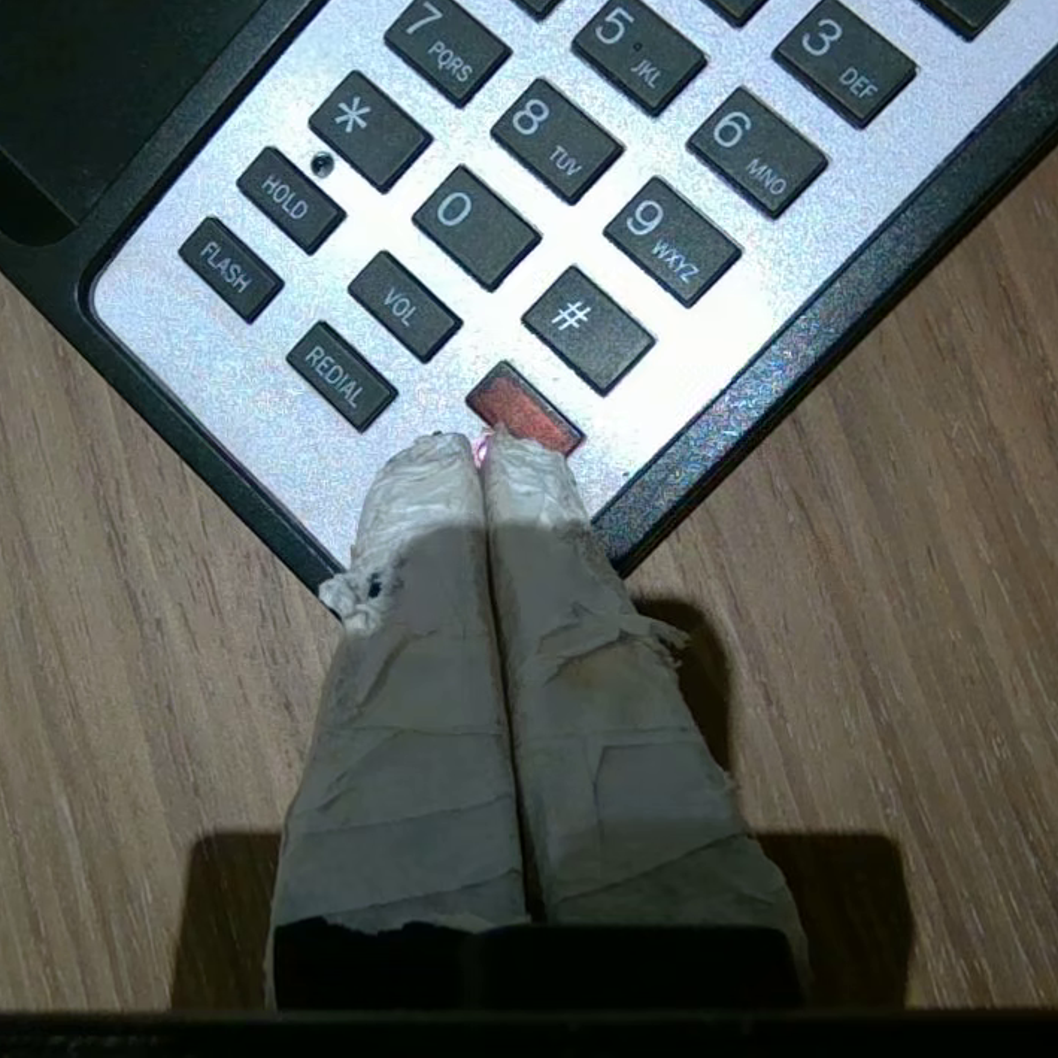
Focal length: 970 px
estimated depth of the keys @ (x=531, y=152) ... 125 mm
estimated depth of the red key @ (x=529, y=409) ... 125 mm
longest side of the keys @ (x=531, y=152) ... 15 mm
